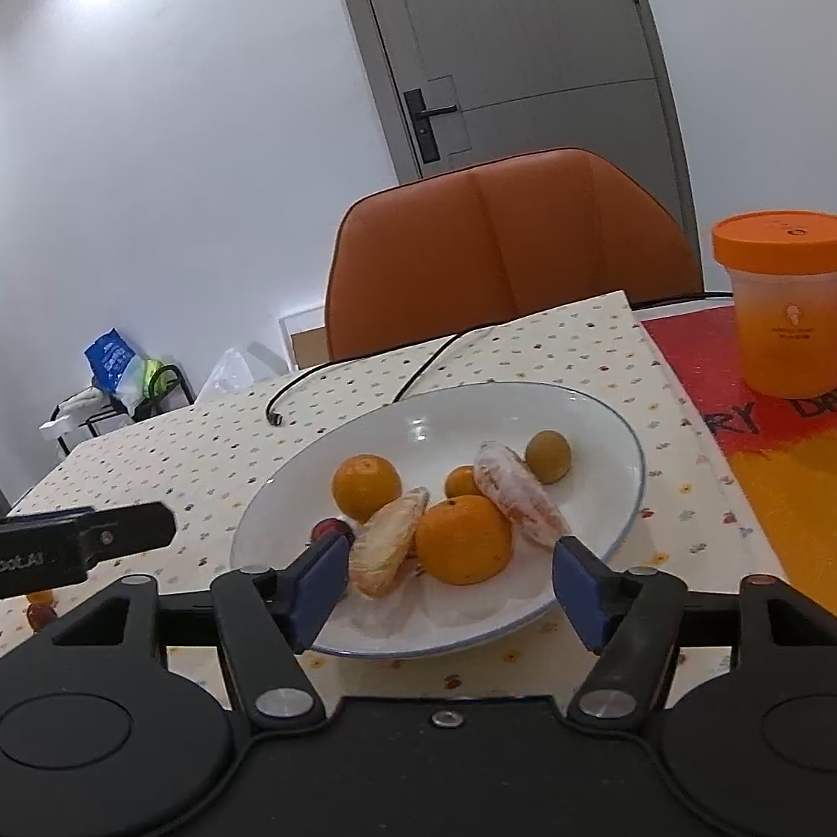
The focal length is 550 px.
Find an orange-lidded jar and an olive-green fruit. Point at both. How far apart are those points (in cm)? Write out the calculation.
Orange-lidded jar: pixel (790, 310), depth ≈ 27.8 cm
Olive-green fruit: pixel (548, 455), depth ≈ 28.2 cm
Offset in the image plane ≈ 17.2 cm
Depth offset = 28.2 - 27.8 = 0.4 cm
Straight-line distance = sqrt(offset in the image plane^2 + depth offset^2) = sqrt(17.2^2 + 0.4^2) = 17.2 cm
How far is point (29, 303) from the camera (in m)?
1.813
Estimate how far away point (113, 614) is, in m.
0.075
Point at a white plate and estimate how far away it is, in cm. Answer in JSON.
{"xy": [580, 398], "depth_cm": 29.6}
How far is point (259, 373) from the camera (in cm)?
174.8
